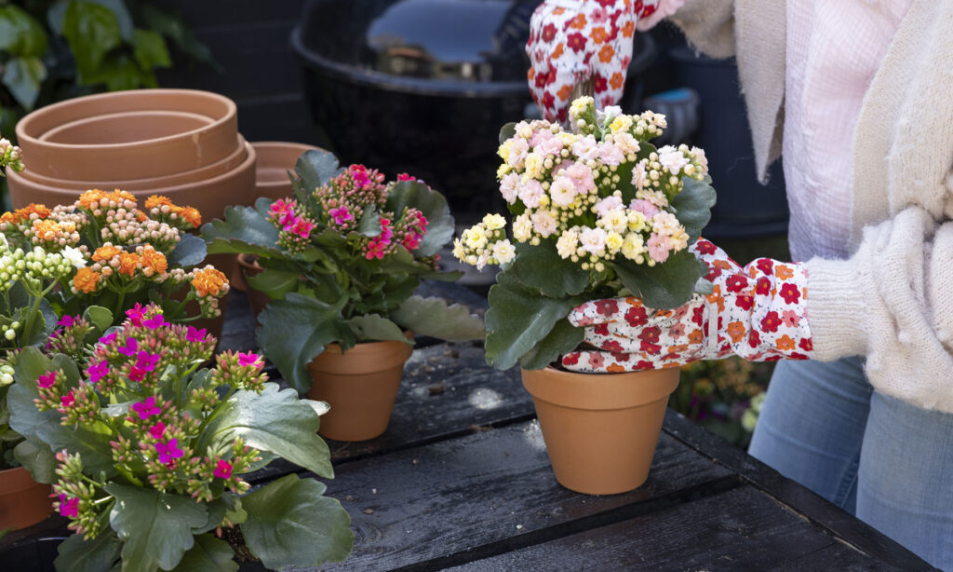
[request] camera to the empty terracotta pot @ column 179, row 194 distance pls
[reply] Estimated at 4.3 ft.
[request] At what distance from the camera does the floral gardening glove @ column 704, row 320 appear?
[reply] Around 3.9 ft.
[request] Please tell me whether the flower cluster @ column 590, row 191 or the point at column 575, row 15 is farther from the camera.
[reply] That would be the point at column 575, row 15.
[request] i need the depth for the terracotta flower pot @ column 152, row 181
[reply] 4.3 ft, roughly.
[request] What's the distance to the kalanchoe plant @ column 343, row 261 from the camera position?
[reply] Around 4.1 ft.
[request] Has the stack of terracotta pot @ column 137, row 149 got more than 2.1 ft of space between it and the camera?
[reply] Yes.
[request] Range to the point at column 645, row 227?
[reply] The depth is 3.6 ft.
[request] What's the distance from my viewpoint to the point at column 426, row 234?
[reply] About 4.2 ft from the camera.
